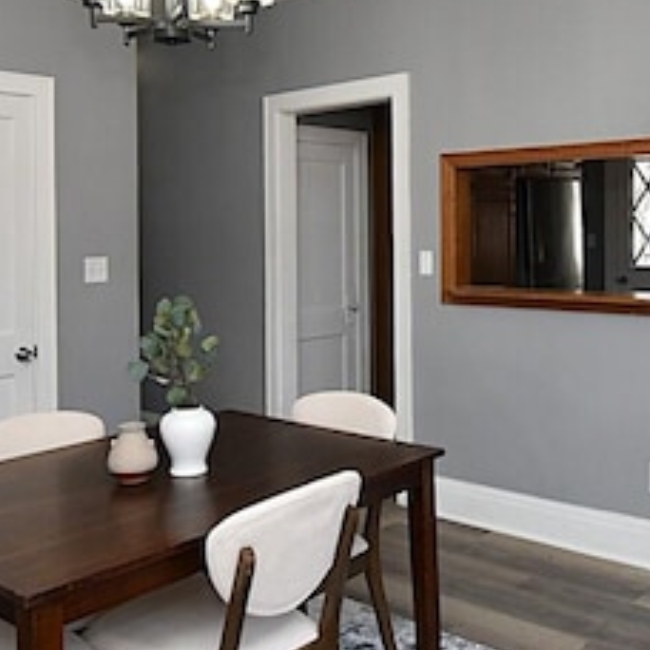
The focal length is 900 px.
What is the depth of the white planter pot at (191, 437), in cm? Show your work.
Edge pixels: (187, 406), (187, 478)
Real span ≈ 18.3 cm
Apparent span = 478 - 406 = 72 px
Depth = focal length · real span / apparent span = 900 · 18.3 / 72 = 228.8 cm
